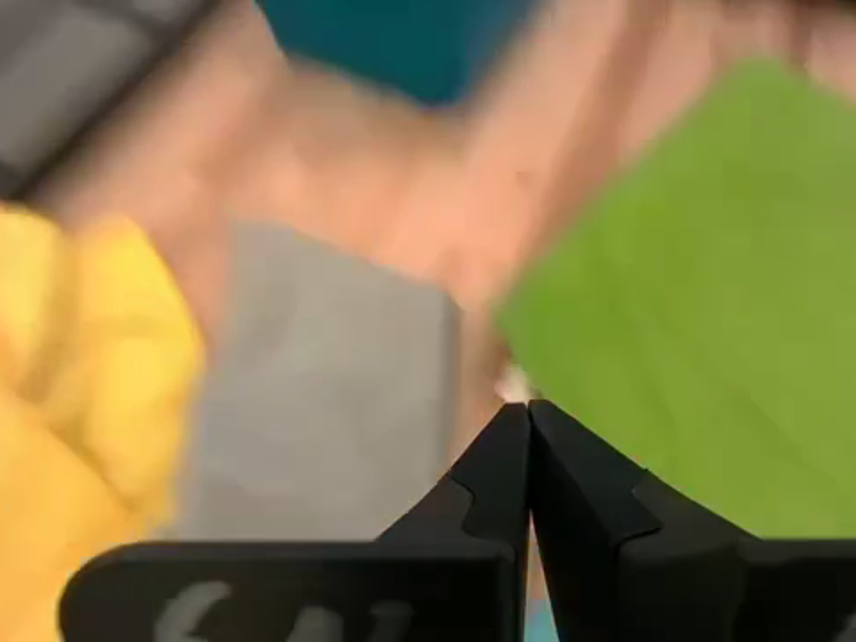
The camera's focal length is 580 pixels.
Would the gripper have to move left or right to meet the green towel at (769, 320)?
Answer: Right
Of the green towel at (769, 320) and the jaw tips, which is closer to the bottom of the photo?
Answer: The jaw tips
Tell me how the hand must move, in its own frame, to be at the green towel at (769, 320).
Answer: 7.4 in right, 2.8 in down, 10.4 in forward
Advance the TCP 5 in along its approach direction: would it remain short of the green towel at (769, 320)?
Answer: Yes
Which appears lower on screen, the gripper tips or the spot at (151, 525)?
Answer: The spot at (151, 525)
